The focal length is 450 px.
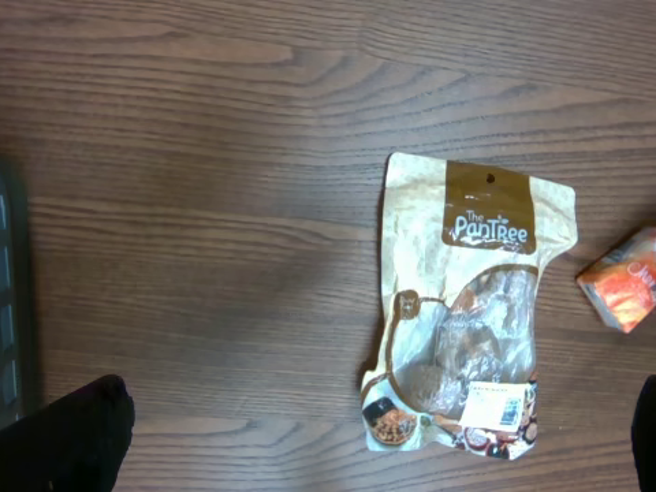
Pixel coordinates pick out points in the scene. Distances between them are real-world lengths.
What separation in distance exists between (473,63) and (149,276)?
0.288m

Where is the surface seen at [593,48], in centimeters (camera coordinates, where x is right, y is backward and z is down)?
(20.6, -32.8, -15.3)

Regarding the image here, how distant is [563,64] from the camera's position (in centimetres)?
32.9

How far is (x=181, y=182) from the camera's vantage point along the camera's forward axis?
327 mm

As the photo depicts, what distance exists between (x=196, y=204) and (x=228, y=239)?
0.113 ft

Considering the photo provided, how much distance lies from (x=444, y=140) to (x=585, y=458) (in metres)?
0.307

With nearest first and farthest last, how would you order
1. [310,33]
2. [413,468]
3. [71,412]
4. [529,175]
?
1. [71,412]
2. [310,33]
3. [529,175]
4. [413,468]

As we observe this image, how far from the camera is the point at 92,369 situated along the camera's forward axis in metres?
0.342

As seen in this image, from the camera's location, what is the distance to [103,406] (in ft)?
0.285

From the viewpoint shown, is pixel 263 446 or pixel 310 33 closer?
pixel 310 33

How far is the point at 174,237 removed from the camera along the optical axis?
33.2 centimetres

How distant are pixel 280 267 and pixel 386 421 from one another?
5.54 inches

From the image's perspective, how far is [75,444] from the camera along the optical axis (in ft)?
0.257

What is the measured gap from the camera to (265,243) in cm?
33.6

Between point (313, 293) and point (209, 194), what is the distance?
0.106 meters

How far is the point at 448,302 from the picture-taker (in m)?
0.326

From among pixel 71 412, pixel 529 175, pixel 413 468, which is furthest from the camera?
pixel 413 468

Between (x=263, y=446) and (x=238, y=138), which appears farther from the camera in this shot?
(x=263, y=446)

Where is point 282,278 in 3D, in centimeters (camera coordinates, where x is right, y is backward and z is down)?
(-3.4, -34.0, 2.4)

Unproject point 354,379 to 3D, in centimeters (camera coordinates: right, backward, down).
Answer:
(2.2, -35.4, 10.7)

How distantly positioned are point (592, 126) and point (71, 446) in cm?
38.4

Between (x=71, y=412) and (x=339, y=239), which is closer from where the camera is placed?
(x=71, y=412)

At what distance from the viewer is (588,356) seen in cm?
36.3
